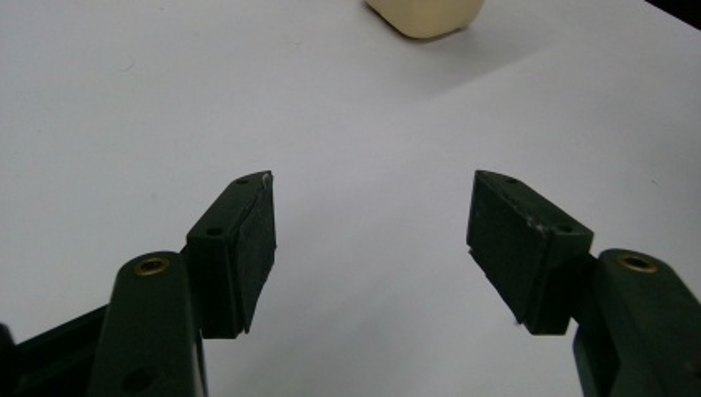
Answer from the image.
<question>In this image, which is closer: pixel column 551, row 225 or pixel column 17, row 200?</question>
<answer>pixel column 551, row 225</answer>
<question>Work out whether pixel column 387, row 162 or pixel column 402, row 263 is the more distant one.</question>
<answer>pixel column 387, row 162</answer>
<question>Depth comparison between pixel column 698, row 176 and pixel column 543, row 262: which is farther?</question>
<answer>pixel column 698, row 176</answer>
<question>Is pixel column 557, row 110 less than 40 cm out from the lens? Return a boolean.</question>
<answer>True</answer>
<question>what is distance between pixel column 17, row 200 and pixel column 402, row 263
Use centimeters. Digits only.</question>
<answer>18.4</answer>
